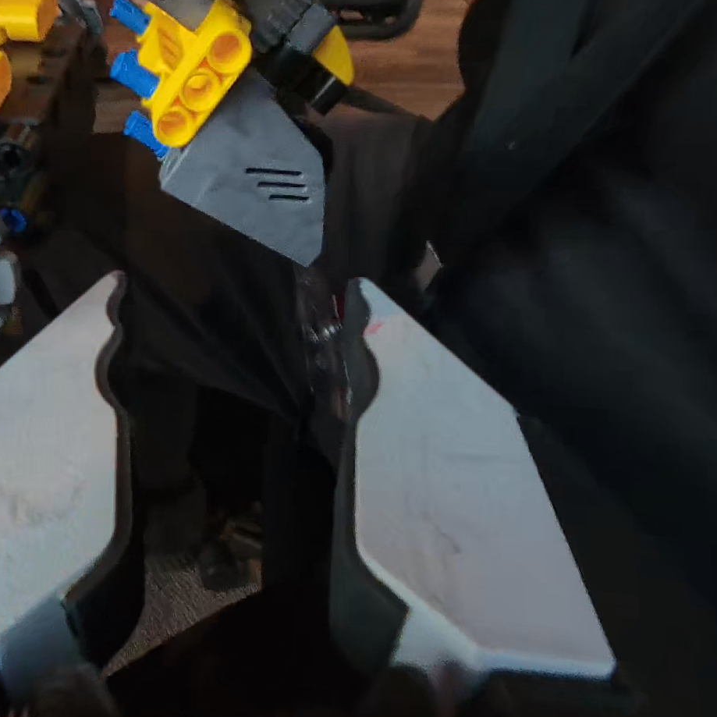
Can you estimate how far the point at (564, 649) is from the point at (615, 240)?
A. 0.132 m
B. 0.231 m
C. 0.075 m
A
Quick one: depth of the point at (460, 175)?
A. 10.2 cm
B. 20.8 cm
B
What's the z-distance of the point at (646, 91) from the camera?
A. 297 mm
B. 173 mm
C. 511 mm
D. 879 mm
B
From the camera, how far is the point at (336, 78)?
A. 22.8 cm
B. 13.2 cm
B
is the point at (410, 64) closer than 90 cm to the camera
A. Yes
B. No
B
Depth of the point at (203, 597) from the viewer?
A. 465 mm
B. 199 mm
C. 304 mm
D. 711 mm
D
